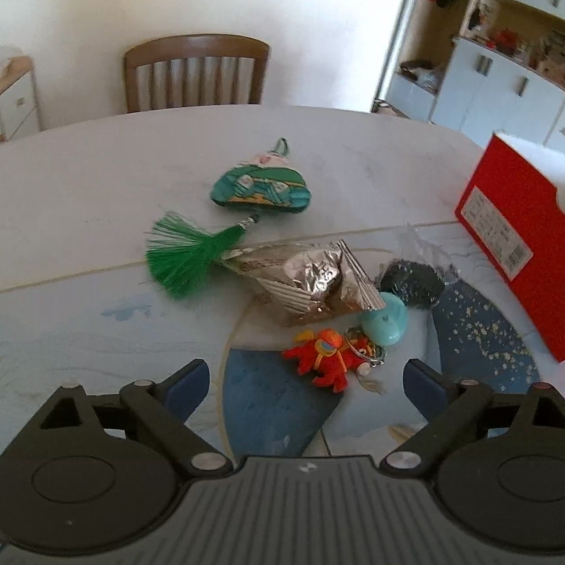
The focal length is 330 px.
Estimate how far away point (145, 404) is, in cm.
8.4
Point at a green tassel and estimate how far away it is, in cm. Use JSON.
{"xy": [180, 255], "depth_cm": 23.2}
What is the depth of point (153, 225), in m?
0.256
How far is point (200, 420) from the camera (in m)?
0.167
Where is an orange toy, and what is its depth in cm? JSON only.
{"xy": [326, 353], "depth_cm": 19.2}
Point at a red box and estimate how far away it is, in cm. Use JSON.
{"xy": [550, 225], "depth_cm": 23.5}
